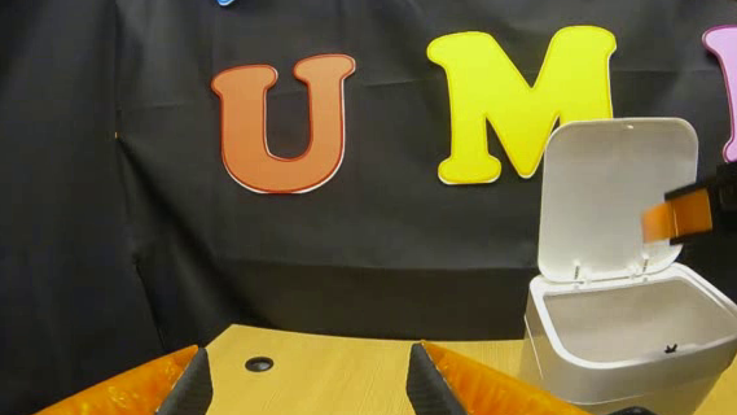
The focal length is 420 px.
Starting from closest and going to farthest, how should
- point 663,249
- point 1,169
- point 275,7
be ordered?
point 663,249 → point 1,169 → point 275,7

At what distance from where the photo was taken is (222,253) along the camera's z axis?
85.5cm

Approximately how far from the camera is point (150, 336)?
0.85 meters

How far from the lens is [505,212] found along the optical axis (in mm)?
739

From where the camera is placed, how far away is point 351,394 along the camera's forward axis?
567 millimetres

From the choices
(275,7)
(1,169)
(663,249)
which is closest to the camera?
(663,249)

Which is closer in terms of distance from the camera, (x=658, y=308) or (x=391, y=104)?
(x=658, y=308)

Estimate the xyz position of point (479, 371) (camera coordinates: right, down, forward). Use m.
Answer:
(0.038, 0.062, 0.125)

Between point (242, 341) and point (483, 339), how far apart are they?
1.572ft

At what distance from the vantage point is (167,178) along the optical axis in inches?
32.47

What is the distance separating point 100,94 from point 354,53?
58.7 cm

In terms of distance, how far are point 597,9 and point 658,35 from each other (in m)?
0.14

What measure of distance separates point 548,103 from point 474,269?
0.38m

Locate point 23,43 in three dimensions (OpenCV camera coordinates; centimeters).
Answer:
(-71.9, -38.2, 57.4)

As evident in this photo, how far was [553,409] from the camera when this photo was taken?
3.78 inches

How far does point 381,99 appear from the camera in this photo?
764 mm

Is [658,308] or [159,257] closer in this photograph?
[658,308]

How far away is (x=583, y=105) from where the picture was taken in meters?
0.67

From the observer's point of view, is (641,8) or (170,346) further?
(170,346)

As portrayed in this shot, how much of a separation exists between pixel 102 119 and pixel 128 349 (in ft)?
2.00

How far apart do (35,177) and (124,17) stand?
504 millimetres

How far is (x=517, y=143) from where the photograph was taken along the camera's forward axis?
711 mm

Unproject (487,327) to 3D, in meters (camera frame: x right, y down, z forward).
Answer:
(0.245, 0.277, 0.785)
